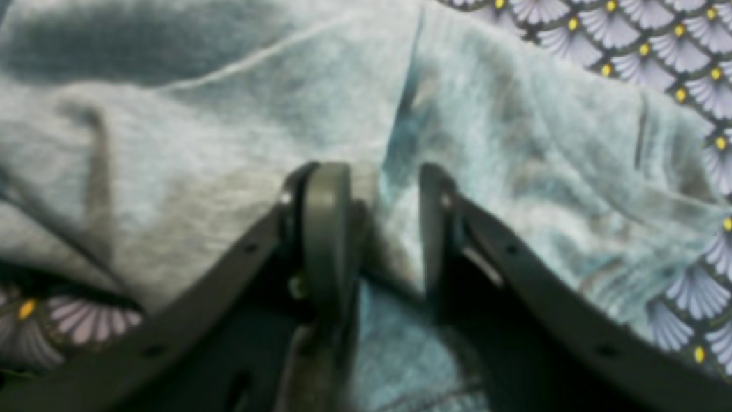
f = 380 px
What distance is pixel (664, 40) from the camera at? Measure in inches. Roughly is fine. 7 inches
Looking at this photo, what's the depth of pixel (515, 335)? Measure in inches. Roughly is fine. 3 inches
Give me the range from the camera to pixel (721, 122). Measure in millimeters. 175 millimeters
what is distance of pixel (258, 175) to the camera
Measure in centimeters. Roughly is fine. 11 centimeters
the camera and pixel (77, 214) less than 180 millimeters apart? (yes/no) yes
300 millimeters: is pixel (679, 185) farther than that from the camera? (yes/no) no
